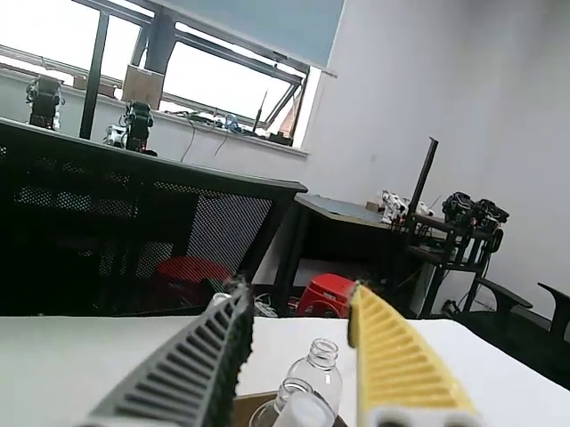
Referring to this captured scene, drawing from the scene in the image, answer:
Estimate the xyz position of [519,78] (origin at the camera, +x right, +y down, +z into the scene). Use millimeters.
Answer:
(1676, -973, 2892)

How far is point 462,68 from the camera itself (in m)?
2.939

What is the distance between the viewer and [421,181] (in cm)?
243.3

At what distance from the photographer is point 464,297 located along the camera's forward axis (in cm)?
282.4

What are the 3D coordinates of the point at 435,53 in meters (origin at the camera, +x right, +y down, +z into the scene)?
(1.043, -1.120, 2.815)

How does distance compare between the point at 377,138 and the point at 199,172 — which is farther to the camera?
the point at 377,138

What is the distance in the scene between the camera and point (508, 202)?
9.362 feet

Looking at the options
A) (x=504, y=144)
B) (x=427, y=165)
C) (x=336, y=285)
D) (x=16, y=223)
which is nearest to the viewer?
(x=16, y=223)

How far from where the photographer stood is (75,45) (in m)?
1.980

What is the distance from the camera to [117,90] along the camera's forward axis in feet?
6.800

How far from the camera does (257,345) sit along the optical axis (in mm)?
494

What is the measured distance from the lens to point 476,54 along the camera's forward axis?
2.941 metres

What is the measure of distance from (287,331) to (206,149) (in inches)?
73.72

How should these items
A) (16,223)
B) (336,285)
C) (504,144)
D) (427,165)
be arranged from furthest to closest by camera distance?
(504,144) → (427,165) → (336,285) → (16,223)

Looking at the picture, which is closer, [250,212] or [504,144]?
[250,212]

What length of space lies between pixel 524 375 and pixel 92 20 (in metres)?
2.251

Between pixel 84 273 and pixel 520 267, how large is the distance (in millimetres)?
2861

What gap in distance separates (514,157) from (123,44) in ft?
8.605

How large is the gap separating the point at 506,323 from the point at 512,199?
4.186 ft

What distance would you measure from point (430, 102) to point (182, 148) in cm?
180.1

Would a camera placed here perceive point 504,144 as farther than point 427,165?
Yes

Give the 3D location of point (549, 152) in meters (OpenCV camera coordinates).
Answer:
(1.744, -0.407, 2.674)

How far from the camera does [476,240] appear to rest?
256.6cm
